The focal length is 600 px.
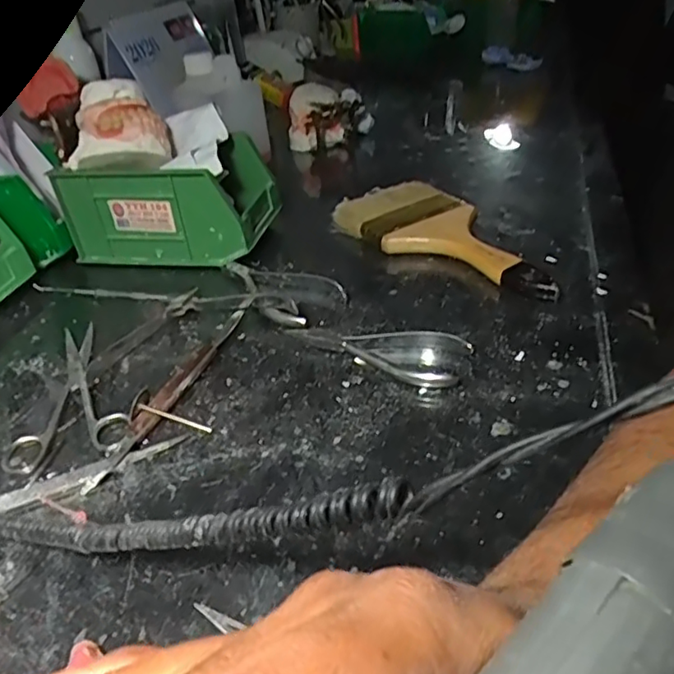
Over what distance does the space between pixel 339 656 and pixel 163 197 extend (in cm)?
45.8

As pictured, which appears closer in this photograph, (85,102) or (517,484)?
(517,484)

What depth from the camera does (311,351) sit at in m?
0.400

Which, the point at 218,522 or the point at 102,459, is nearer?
the point at 218,522

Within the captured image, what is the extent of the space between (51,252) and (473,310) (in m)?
0.372

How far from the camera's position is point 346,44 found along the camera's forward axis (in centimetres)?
132.5

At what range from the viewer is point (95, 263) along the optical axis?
1.777 ft

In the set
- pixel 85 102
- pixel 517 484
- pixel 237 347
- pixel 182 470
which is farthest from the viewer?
pixel 85 102

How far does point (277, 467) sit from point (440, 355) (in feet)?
0.421

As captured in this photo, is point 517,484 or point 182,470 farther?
point 182,470

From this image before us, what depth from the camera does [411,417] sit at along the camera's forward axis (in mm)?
342

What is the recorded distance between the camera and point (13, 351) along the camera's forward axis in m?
0.435

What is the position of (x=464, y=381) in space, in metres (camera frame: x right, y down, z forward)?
(0.076, 0.027, 0.356)

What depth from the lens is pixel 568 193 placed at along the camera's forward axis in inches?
23.32

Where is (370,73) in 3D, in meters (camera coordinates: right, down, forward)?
(0.071, -0.565, 1.279)

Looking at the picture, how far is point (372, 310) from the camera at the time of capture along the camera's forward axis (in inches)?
17.25

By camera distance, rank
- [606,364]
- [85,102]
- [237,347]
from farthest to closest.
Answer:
[85,102]
[237,347]
[606,364]

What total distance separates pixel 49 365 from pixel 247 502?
20.4cm

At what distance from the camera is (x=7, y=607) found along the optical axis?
0.868 feet

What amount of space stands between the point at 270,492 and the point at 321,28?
1229mm

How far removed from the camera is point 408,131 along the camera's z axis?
1.339m

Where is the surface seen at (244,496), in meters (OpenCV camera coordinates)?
(-0.047, 0.081, 0.304)

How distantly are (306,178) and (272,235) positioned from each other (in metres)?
0.227
